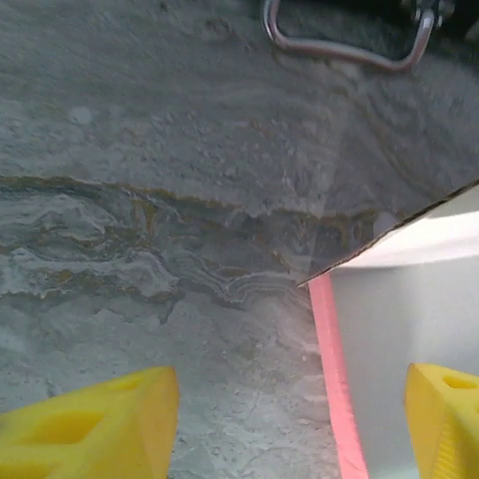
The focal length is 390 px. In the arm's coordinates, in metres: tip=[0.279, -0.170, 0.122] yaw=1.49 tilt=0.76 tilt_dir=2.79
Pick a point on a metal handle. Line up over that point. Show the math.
Metal handle: at (302, 45)
Where the gripper would land: (236, 370)
Error right in the picture: about 0.031 m
Error up in the picture: about 0.186 m
Picture right, in the arm's axes = (cos(yaw), sin(yaw)) = (cos(1.49), sin(1.49)) = (0.081, 0.997)
Picture up, in the arm's axes = (-sin(yaw), cos(yaw)) = (-0.997, 0.081)
Move = error right * picture right + error up * picture up = 0.031 * (0.081, 0.997) + 0.186 * (-0.997, 0.081) = (-0.183, 0.046) m
Goal = tip + move = (0.279, -0.170) + (-0.183, 0.046) = (0.096, -0.124) m
Distance to move = sqrt((-0.183)^2 + 0.046^2) = 0.189 m
Lined up before moving (within 0.02 m)? 0.189 >= 0.02, so no
